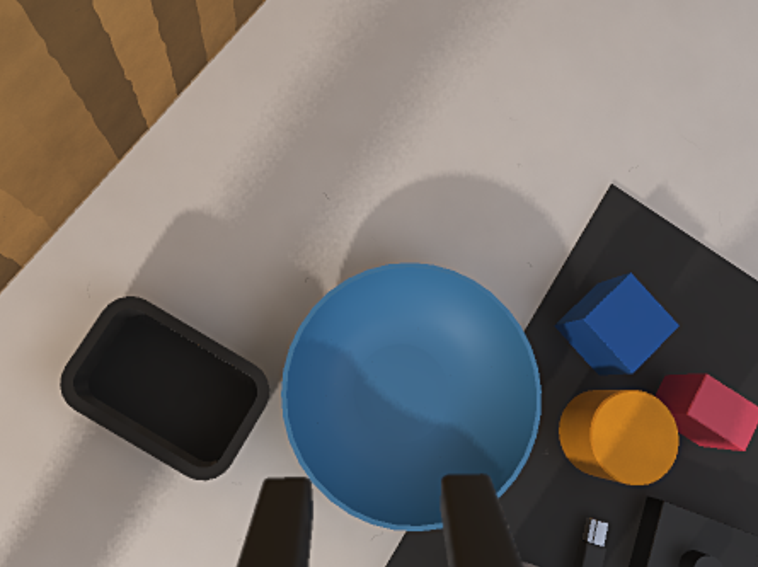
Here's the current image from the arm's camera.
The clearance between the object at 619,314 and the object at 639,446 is 0.010 meters.
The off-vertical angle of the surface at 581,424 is 0 degrees.
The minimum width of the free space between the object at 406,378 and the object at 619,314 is 0.039 meters.
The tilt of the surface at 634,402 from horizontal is 0 degrees.
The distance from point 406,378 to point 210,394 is 0.129 meters.
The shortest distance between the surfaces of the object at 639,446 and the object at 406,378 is 0.031 meters.
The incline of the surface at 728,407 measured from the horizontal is 0 degrees.
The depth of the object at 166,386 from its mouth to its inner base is 0.035 meters.
